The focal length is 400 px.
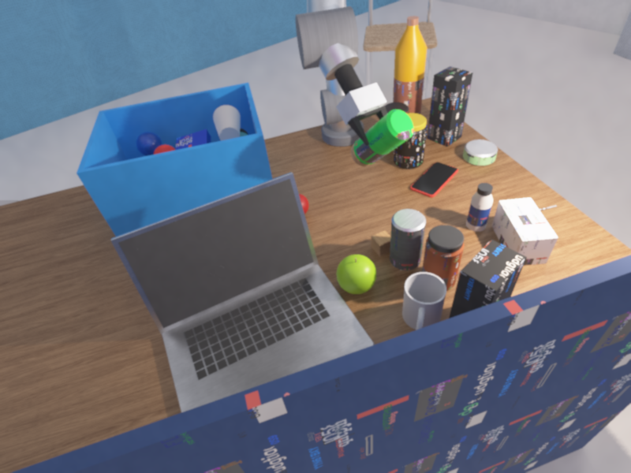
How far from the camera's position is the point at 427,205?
985mm

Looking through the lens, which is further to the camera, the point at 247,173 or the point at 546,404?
the point at 247,173

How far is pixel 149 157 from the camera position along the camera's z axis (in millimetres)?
852

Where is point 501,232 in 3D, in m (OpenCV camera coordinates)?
(0.404, -0.008, 0.864)

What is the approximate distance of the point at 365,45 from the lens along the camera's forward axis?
241.7 cm

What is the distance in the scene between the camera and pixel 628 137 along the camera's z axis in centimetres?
225.4

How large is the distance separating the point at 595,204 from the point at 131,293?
204.0cm

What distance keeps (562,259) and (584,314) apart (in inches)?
15.05

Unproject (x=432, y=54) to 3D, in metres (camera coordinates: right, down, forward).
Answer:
(0.700, -1.092, 2.372)

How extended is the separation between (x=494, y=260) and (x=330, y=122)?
0.711m

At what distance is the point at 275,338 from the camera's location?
0.741 m

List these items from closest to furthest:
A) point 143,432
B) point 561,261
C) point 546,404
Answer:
point 143,432 → point 546,404 → point 561,261

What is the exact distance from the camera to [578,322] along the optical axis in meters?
0.501

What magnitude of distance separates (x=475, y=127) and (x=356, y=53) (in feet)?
6.408

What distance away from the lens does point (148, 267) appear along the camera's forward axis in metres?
0.722

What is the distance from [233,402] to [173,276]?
415 mm

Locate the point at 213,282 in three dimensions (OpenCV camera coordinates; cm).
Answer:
(-20.1, 9.1, 78.1)

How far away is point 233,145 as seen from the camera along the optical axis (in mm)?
874

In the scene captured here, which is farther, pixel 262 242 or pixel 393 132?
pixel 262 242

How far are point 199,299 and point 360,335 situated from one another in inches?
12.57

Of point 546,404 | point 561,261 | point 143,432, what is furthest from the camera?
point 561,261

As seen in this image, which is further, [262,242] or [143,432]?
[262,242]

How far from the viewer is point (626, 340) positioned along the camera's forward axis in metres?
0.615
